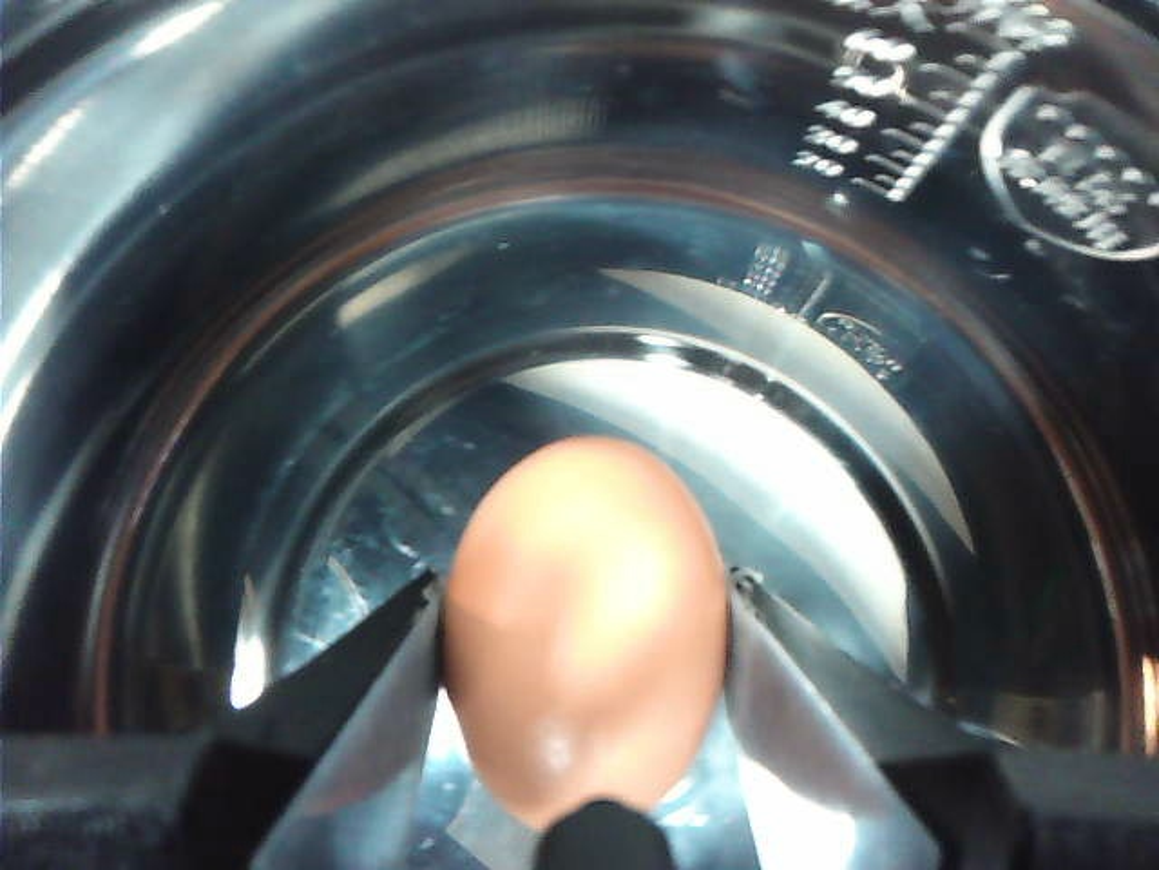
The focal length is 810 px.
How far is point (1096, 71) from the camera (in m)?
0.091
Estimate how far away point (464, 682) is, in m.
0.113
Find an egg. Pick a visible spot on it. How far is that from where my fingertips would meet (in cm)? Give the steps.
Where the fingertips would meet: pixel (593, 590), depth ≈ 13.4 cm
Egg: pixel (585, 606), depth ≈ 10.7 cm
Ahead = object depth − fingertip depth = 10.7 − 13.4 = -2.7 cm
Right of the fingertips ≈ -0.1 cm
Down from the fingertips ≈ -0.3 cm
Straight-line distance = √(ahead² + right² + down²) = √((-2.7)² + (-0.1)² + (-0.3)²) = 2.7 cm
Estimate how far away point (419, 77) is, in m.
0.114
